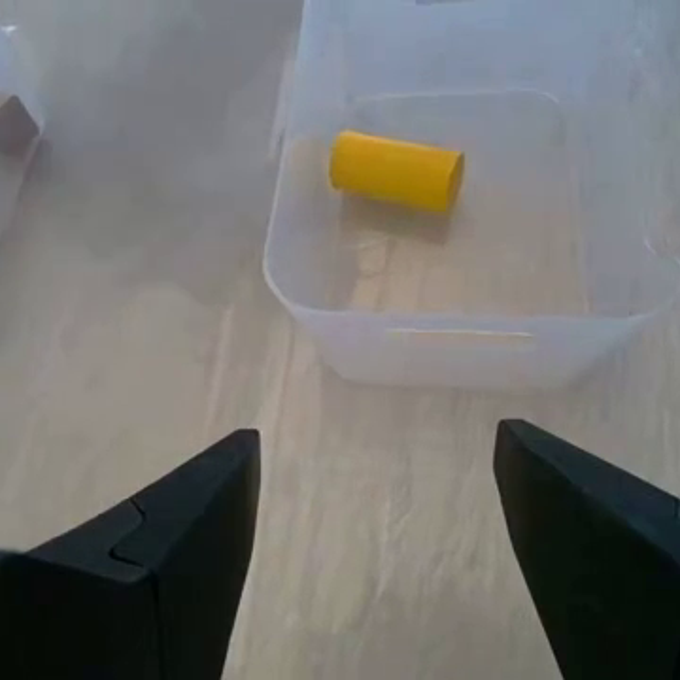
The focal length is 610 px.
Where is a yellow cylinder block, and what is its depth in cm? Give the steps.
Location: (395, 170)
Edges: (329, 158), (457, 184)
Apparent size = sqrt((457 - 329)^2 + (184 - 158)^2) = 131 px
Real size: about 6.3 cm
Depth = focal length * real size / apparent size = 610 * 6.3 / 131 = 29.3 cm
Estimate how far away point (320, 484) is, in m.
0.263
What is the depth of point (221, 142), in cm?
35.7
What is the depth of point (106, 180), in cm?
35.9
